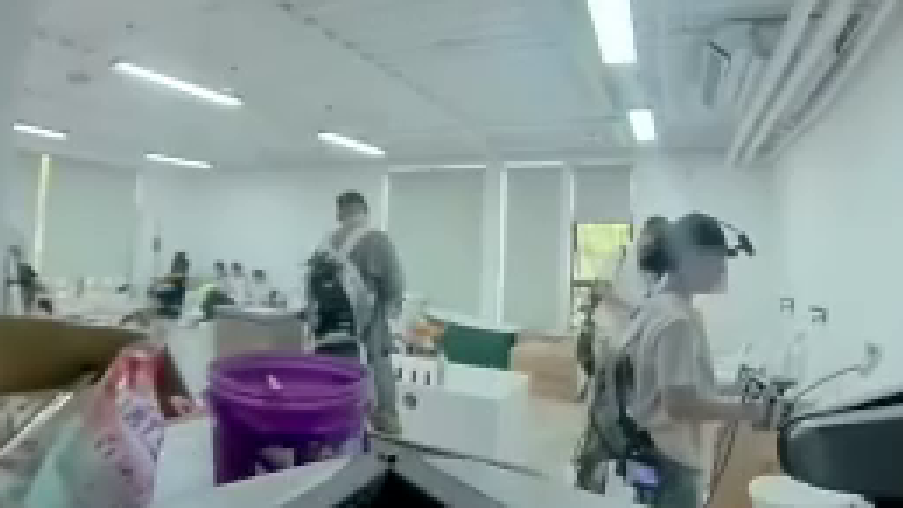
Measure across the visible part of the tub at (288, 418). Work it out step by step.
Physical size ≈ 13.9 cm
Edges: (212, 420), (365, 404)
Size in the image = √((365 − 212)² + (420 − 404)²) = 154 px
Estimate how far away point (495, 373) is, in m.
3.362
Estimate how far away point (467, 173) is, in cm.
540.8
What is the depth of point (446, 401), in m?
2.999
